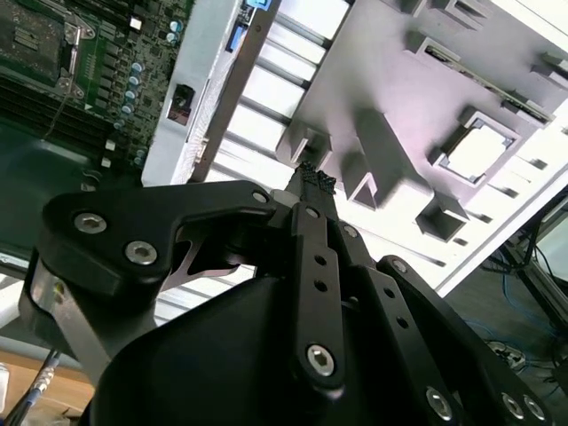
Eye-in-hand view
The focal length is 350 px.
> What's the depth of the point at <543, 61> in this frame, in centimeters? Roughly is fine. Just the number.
30
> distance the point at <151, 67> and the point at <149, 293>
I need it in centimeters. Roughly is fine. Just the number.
29
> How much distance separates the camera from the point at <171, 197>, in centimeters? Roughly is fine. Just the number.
9
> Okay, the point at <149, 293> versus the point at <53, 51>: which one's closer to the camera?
point at <149, 293>
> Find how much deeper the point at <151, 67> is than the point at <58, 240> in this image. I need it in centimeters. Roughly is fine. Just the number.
24
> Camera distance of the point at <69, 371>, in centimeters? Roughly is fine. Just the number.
84
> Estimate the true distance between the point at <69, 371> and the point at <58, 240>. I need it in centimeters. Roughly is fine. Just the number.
99
